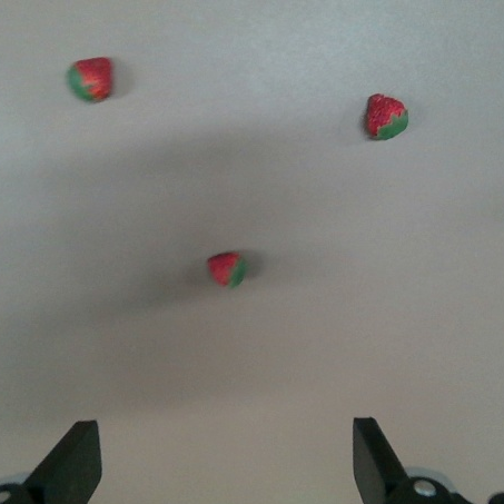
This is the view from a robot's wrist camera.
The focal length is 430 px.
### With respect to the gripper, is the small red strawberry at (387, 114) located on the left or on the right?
Right.

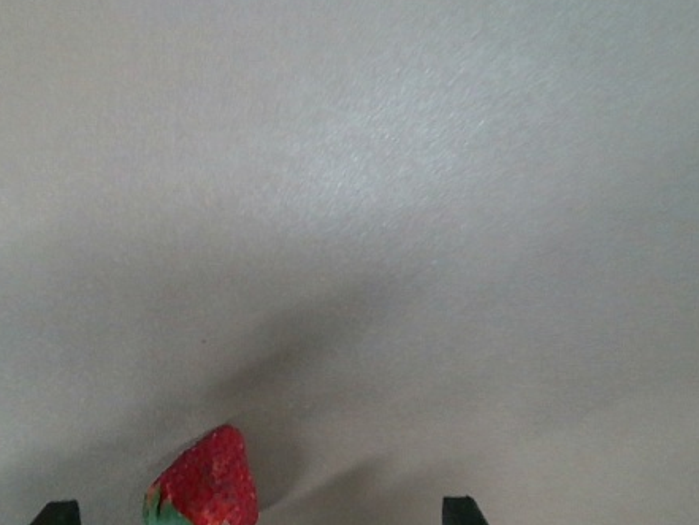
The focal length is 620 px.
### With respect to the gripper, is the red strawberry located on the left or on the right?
Left.

